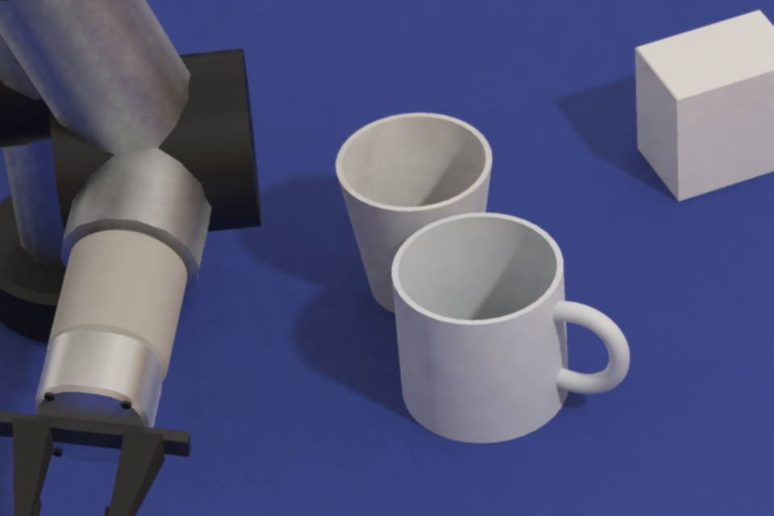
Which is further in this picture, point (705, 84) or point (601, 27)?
point (601, 27)

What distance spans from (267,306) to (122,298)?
240 mm

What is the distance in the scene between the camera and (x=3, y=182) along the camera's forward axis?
5.941ft

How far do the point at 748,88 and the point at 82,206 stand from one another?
393 millimetres

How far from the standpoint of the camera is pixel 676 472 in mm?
1604

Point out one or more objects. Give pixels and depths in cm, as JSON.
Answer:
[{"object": "box", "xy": [708, 105], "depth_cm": 172.4}]

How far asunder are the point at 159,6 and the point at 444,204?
346 mm

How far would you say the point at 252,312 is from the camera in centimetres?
171.4

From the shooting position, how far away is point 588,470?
1609mm

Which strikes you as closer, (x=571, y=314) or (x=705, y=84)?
(x=571, y=314)

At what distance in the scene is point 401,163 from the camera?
1712mm

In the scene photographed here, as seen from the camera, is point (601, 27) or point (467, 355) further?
point (601, 27)

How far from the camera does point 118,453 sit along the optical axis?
148.6 cm

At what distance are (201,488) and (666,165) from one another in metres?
0.32

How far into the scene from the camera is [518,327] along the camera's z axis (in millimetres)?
1585

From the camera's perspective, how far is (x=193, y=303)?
1.72 metres

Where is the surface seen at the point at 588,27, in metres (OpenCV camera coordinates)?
(0.114, -0.130, 1.881)

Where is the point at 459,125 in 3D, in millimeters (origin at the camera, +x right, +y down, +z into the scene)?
(37, -67, 1692)
